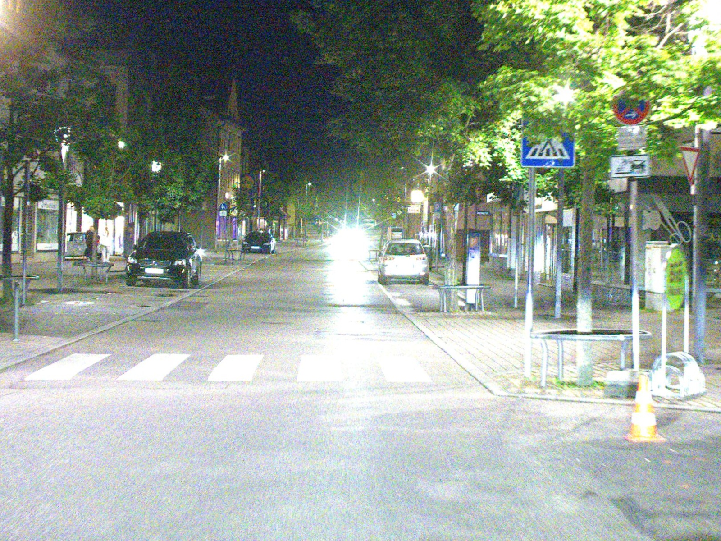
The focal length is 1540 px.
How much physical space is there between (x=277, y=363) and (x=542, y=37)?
621 centimetres

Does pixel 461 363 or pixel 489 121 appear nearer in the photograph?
pixel 461 363

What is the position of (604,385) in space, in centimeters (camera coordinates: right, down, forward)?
(256, 120, 1624)

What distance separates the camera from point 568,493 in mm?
9633

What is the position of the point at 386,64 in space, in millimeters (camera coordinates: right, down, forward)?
(554, -4317, 32649)

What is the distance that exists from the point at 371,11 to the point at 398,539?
82.3ft

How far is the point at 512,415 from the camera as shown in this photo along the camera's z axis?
14042 mm

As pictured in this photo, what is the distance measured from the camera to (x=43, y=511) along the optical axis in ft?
29.3

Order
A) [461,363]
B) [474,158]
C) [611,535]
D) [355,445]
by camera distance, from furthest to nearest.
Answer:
[474,158] → [461,363] → [355,445] → [611,535]

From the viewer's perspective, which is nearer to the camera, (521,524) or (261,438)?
(521,524)

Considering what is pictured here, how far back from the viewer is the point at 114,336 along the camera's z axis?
2522 centimetres

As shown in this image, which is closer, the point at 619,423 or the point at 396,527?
the point at 396,527

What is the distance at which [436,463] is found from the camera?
10955 mm

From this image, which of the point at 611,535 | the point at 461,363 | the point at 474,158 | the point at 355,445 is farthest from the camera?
the point at 474,158

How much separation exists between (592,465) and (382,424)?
8.96ft

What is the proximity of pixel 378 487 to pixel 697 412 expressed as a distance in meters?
5.16

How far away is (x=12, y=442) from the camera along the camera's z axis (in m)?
11.9

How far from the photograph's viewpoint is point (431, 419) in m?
13.7

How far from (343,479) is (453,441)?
2209 mm

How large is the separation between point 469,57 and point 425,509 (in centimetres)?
2857

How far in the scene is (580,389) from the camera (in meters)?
16.2

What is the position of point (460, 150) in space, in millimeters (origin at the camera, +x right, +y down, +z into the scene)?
(2244, -2675, 34802)

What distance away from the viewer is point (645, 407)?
14.5 m
